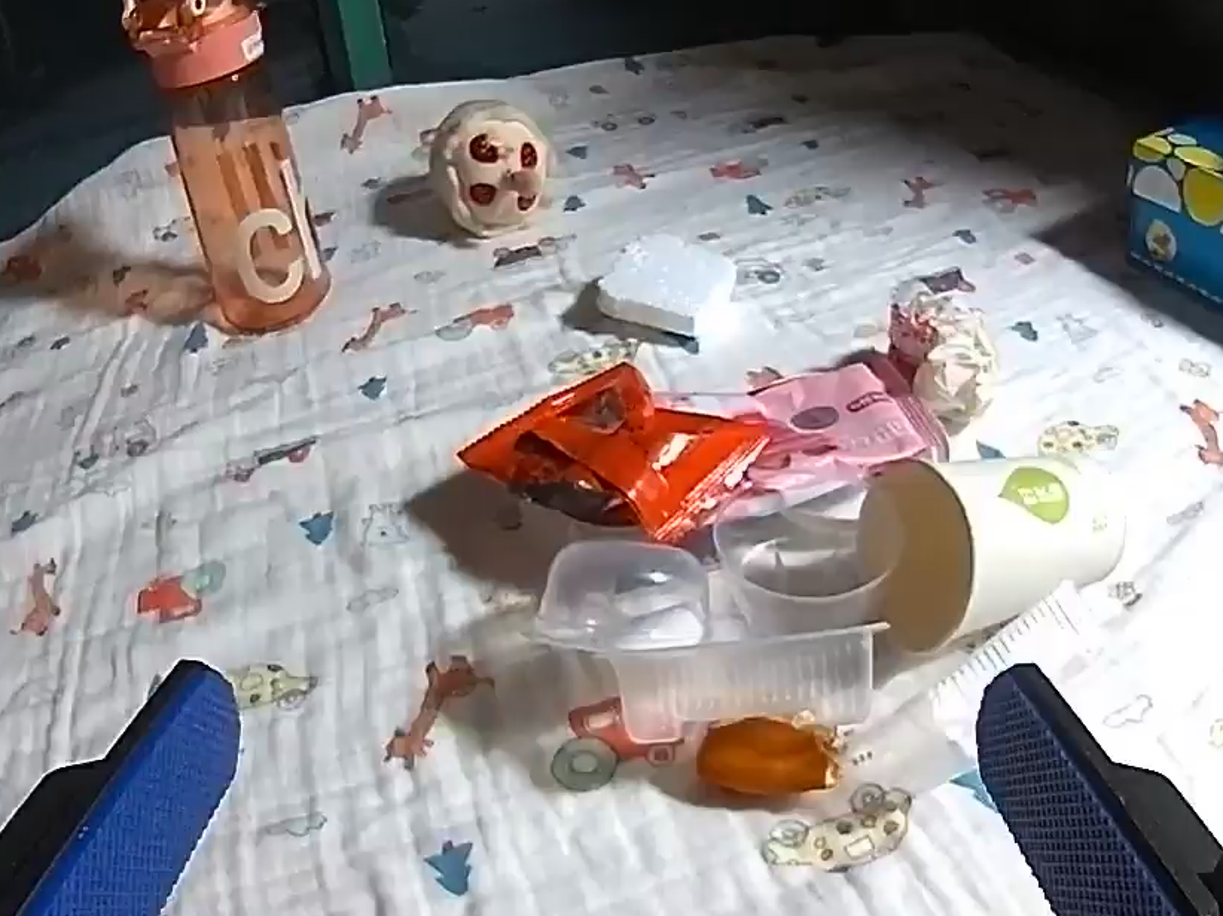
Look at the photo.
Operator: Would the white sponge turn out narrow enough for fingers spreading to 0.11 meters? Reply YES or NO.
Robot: YES
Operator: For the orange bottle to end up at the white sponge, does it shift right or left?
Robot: right
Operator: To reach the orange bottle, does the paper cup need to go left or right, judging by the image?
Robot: left
